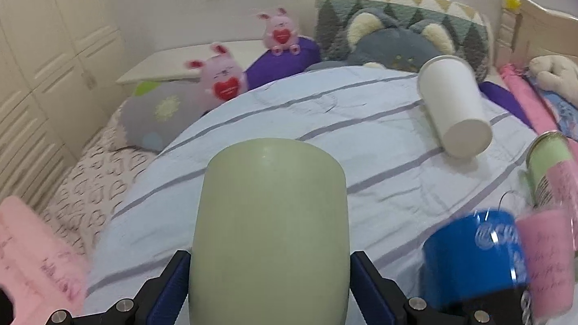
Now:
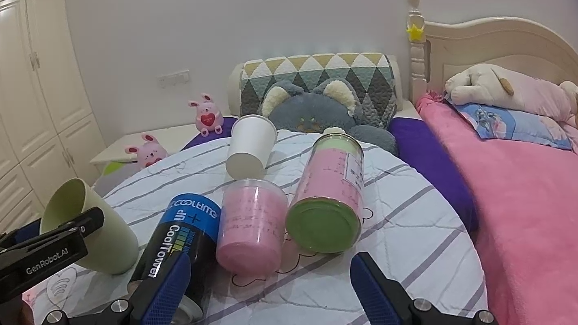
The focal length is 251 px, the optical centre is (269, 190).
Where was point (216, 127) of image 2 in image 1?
[293, 46]
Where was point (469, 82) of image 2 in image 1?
[552, 70]
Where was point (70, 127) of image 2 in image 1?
[91, 47]
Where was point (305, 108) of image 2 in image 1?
[402, 46]
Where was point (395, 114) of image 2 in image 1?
[486, 77]
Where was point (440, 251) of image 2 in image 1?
out of view
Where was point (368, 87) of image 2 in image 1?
[463, 40]
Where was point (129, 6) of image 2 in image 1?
out of view
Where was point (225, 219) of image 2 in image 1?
[546, 265]
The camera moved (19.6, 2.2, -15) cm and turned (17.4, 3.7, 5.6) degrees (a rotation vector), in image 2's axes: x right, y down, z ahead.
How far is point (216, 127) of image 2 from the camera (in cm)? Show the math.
Same point in image 1: (293, 46)
Lens distortion: too large to triangulate
Depth ≈ 94.9 cm
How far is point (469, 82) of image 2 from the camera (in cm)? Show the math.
Same point in image 1: (552, 70)
Lens distortion: too large to triangulate
Depth ≈ 74.6 cm
